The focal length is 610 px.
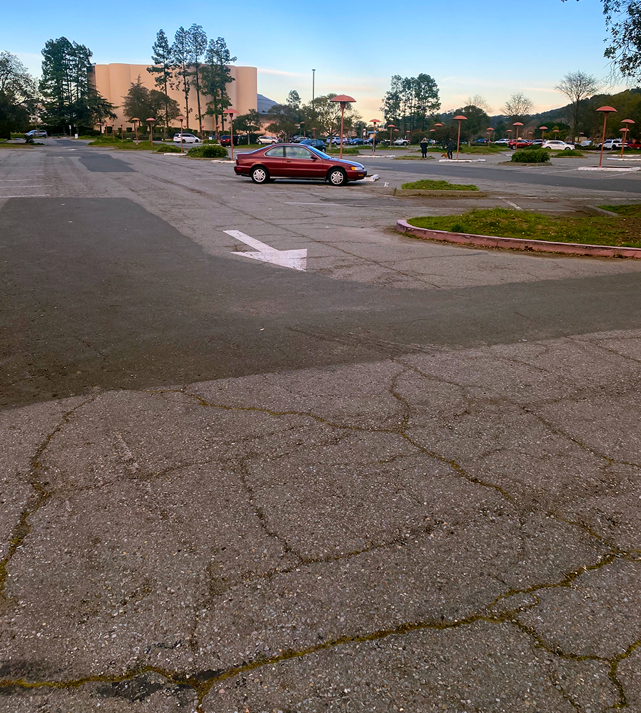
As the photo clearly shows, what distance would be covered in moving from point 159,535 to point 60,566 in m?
0.47

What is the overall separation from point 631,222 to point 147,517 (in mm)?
13940

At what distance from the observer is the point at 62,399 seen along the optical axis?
471 cm

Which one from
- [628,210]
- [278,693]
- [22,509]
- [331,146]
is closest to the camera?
[278,693]

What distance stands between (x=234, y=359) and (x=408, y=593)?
3.28 metres

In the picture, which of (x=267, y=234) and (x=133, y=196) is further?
(x=133, y=196)

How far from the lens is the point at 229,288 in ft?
26.8

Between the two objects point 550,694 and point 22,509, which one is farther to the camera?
point 22,509

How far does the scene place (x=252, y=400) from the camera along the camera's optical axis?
15.4ft

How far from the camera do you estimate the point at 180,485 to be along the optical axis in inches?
139

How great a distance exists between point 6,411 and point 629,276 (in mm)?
8860

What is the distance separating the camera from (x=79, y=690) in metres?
2.21

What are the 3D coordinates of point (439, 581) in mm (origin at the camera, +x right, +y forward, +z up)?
(549, 2781, -1034)

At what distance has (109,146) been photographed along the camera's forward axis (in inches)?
2980

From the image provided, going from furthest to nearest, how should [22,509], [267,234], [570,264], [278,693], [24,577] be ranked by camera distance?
[267,234]
[570,264]
[22,509]
[24,577]
[278,693]

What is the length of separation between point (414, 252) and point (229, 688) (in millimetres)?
9545

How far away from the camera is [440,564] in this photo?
290 cm

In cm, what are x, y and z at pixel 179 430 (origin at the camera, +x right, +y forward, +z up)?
(-98, 420, -51)

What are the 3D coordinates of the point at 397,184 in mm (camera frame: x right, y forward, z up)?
(3287, 25922, 7365)

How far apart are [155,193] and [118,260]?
10.9 meters

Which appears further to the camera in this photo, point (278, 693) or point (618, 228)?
point (618, 228)

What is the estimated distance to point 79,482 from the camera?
11.7 feet

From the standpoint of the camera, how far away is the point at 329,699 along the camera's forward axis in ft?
7.14
